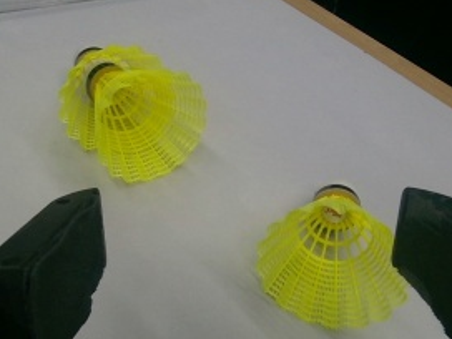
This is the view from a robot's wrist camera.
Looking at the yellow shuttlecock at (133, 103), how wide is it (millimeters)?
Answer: From the image, the width of the yellow shuttlecock at (133, 103) is estimated at 76 millimeters.
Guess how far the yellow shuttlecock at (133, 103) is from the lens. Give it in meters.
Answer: The z-distance from the camera to the yellow shuttlecock at (133, 103) is 0.222 meters.
